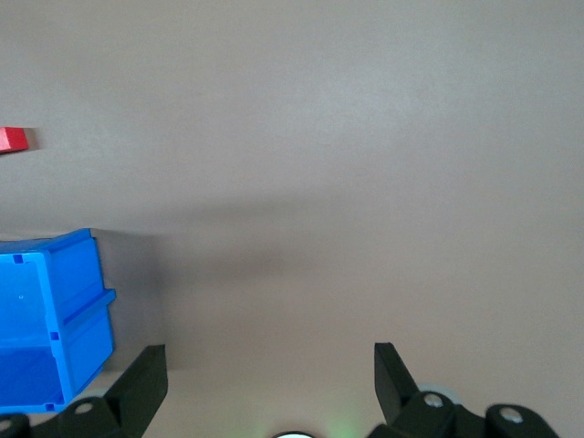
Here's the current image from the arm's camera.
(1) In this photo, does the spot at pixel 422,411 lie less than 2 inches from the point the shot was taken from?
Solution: no
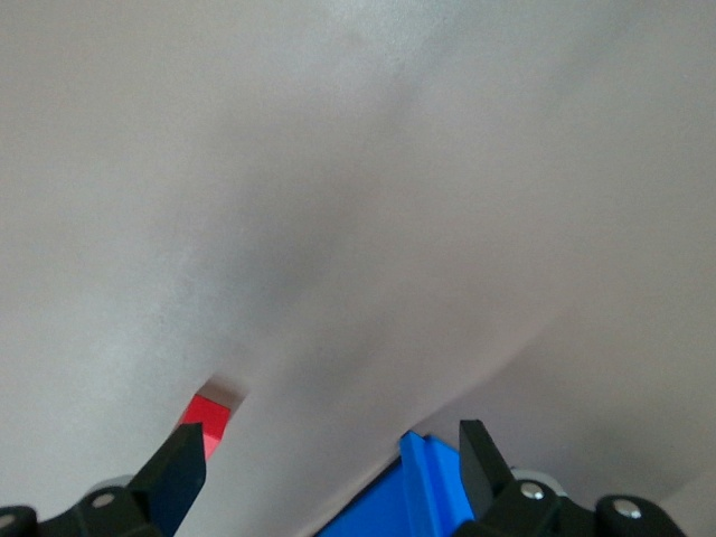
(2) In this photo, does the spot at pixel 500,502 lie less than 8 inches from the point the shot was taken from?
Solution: yes
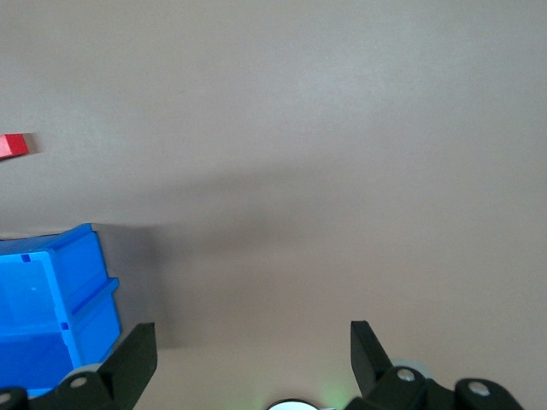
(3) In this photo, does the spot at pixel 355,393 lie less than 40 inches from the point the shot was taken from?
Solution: yes
